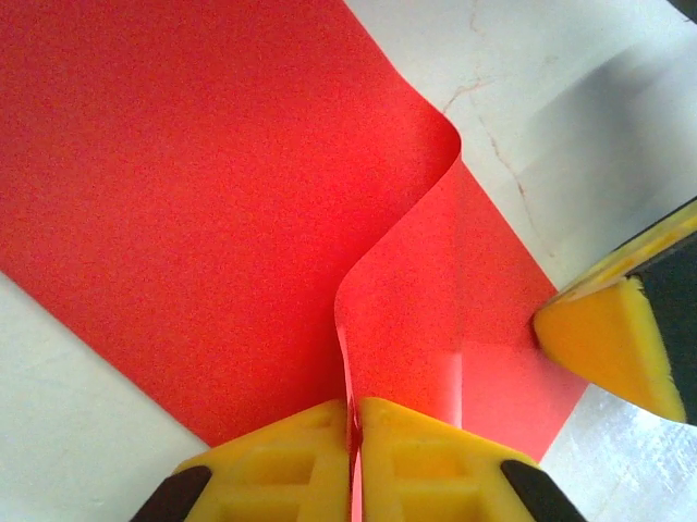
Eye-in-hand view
3D dist pixel (374,147) to pixel (185,243) - 0.053 meters
depth to pixel (277,313) - 0.102 meters
further back: pixel (374,147) or pixel (122,71) - pixel (374,147)
deeper object, pixel (185,243) vs pixel (380,39) - pixel (380,39)
camera-to-pixel (279,101) distance - 0.103 meters
